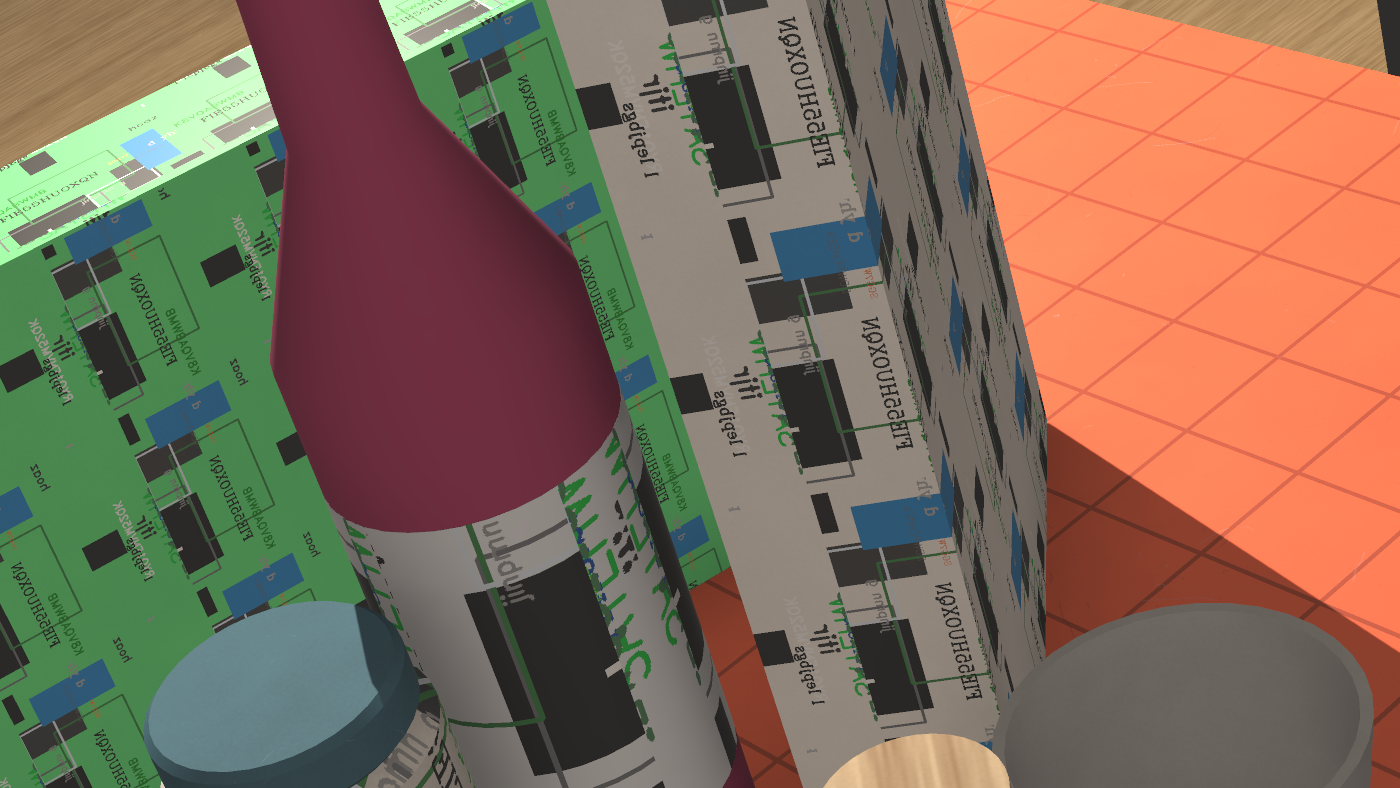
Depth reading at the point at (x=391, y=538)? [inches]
27.0 inches.
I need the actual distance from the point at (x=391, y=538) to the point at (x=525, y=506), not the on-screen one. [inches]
1.3 inches.
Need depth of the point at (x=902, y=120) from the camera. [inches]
28.3 inches.
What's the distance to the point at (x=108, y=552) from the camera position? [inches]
30.9 inches.
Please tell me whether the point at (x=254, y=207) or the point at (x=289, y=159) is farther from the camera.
The point at (x=254, y=207).
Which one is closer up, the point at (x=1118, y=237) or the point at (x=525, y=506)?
The point at (x=525, y=506).
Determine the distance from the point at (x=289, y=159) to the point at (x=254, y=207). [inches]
4.3 inches.
